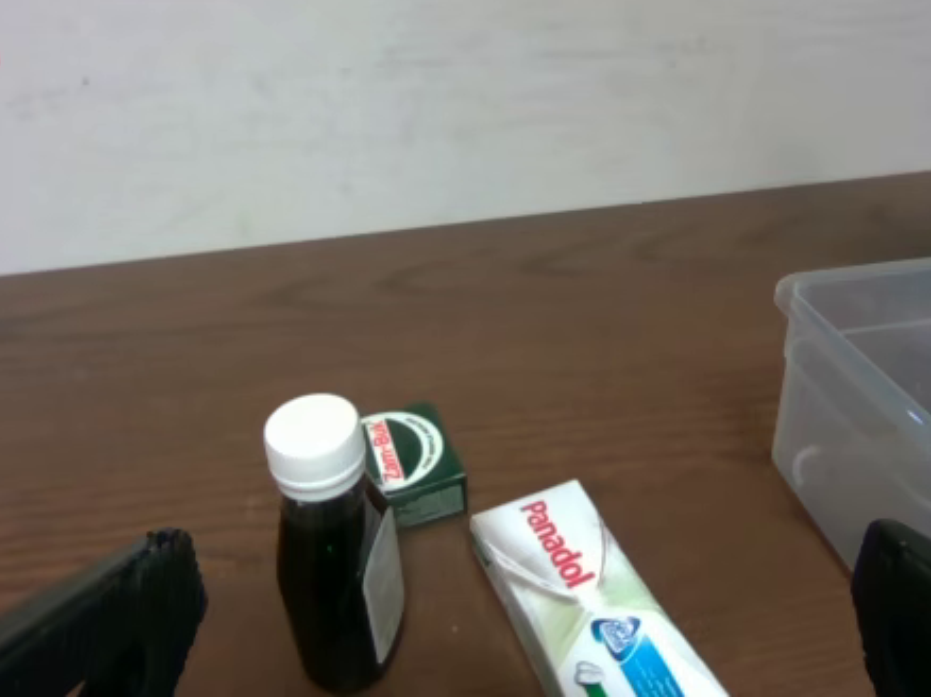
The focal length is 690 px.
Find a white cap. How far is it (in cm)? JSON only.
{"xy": [315, 434], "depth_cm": 20.7}
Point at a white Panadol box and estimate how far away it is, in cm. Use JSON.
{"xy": [606, 651], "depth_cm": 23.0}
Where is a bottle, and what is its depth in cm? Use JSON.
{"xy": [339, 568], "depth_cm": 21.9}
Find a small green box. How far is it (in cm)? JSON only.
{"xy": [413, 462], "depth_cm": 32.0}
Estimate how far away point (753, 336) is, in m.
0.454
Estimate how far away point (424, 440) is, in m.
0.332
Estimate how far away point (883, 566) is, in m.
0.088
